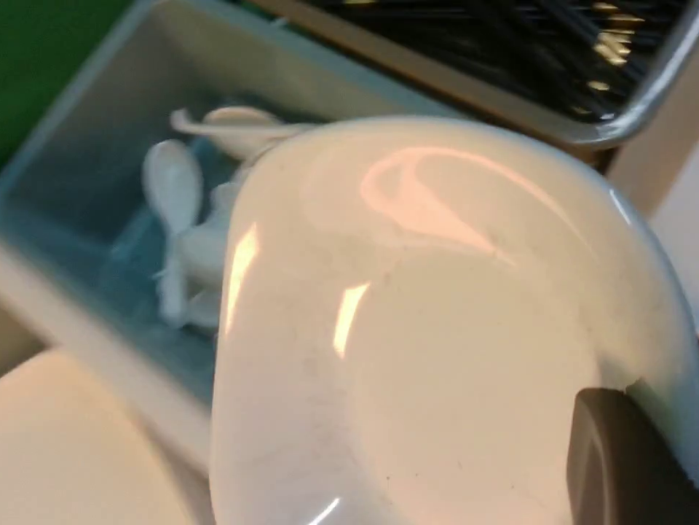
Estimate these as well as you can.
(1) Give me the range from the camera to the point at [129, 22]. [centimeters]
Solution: Around 45.3 cm.
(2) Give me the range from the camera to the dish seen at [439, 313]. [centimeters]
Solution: Around 15.2 cm.
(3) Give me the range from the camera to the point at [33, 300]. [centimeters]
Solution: Around 41.7 cm.
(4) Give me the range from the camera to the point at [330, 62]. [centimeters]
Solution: Around 45.1 cm.
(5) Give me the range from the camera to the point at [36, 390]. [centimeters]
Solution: Around 41.4 cm.
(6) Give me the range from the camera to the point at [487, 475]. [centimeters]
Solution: Around 15.3 cm.
